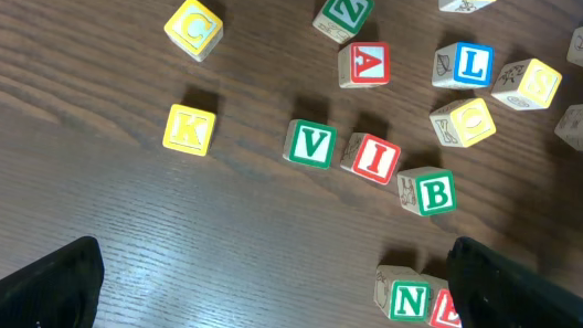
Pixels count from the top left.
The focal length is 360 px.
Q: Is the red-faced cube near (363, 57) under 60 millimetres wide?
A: Yes
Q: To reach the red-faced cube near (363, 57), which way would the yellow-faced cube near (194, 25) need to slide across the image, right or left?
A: right
